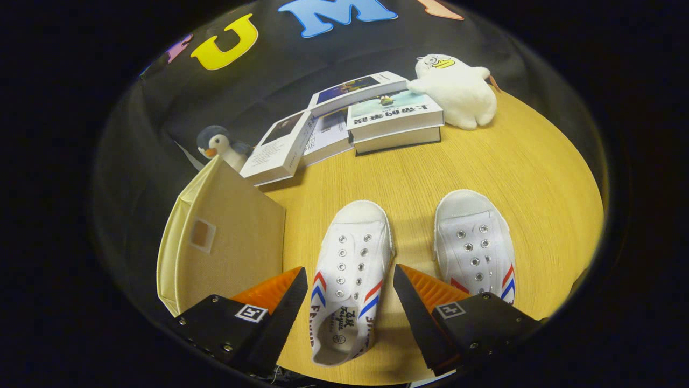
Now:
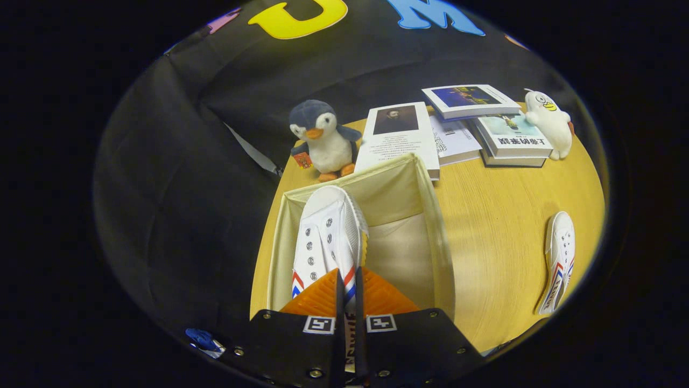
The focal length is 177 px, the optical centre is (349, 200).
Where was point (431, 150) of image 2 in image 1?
[287, 150]
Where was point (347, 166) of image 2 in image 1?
hidden
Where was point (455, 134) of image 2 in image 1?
[330, 130]
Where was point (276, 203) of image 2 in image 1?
hidden
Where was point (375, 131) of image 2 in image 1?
[264, 142]
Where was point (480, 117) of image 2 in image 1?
[351, 105]
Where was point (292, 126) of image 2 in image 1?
[198, 148]
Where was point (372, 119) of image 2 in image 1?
[269, 132]
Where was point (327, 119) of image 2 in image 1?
[217, 140]
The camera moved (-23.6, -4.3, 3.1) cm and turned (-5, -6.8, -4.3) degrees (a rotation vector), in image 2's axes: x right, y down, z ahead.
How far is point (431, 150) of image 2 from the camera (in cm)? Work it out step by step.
Match in image 1: (287, 150)
Lens distortion: too large to triangulate
Estimated depth ≈ 29.8 cm
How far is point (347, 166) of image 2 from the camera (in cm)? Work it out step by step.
Match in image 1: hidden, so can't triangulate
Estimated depth ≈ 43.0 cm
